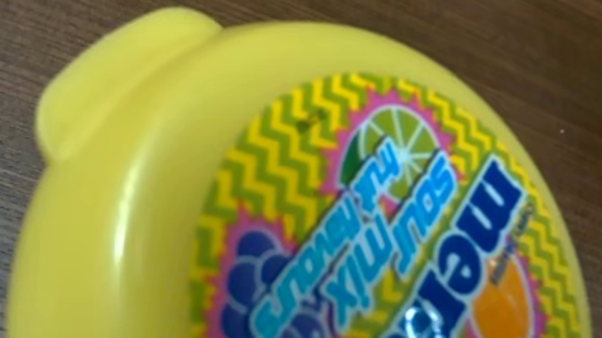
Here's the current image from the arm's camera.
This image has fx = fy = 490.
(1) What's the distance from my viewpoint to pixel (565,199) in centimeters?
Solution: 19.6
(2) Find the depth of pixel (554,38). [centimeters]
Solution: 24.4
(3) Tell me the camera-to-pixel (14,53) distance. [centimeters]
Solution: 14.7
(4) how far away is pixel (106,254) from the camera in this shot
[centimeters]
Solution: 3.6
